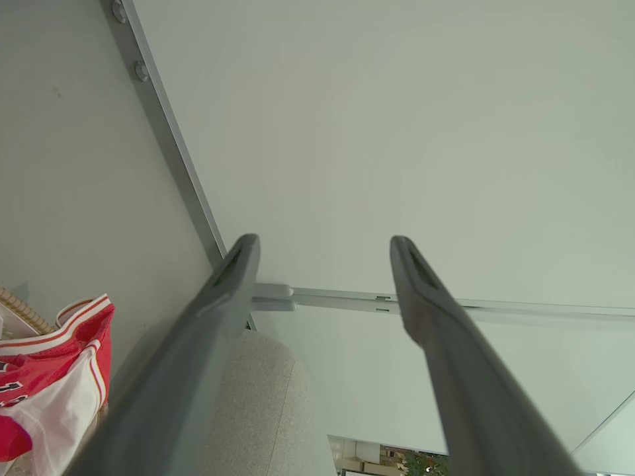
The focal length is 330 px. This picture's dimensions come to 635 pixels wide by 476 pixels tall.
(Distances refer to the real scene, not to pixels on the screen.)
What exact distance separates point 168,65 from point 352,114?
1.051 feet

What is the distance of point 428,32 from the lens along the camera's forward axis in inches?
17.20

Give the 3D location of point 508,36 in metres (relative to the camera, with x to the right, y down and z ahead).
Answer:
(0.258, -0.272, 0.421)

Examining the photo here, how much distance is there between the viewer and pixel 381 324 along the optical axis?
877 millimetres

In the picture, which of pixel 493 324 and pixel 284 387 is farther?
pixel 493 324

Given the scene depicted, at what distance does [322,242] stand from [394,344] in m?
0.40

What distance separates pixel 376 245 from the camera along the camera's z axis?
71.2 centimetres

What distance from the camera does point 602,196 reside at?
1.762ft

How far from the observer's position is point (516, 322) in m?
0.77

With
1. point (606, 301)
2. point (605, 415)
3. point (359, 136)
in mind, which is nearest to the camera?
point (359, 136)

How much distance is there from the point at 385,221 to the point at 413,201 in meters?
0.07

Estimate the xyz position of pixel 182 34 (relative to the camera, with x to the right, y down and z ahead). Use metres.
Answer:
(-0.213, -0.321, 0.494)

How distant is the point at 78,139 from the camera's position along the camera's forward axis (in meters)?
0.48

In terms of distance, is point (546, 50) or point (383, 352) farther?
point (383, 352)

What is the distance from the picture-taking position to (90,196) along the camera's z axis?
51.2cm

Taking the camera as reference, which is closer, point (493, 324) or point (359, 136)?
point (359, 136)

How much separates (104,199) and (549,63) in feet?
2.33

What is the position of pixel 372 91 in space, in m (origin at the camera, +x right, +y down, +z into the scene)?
(0.086, -0.230, 0.504)

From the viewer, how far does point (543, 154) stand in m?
0.52

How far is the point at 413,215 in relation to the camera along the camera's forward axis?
2.111 ft

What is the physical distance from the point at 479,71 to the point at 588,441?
4.149ft

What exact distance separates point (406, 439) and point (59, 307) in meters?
1.30

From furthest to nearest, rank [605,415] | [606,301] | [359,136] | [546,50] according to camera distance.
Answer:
1. [605,415]
2. [606,301]
3. [359,136]
4. [546,50]
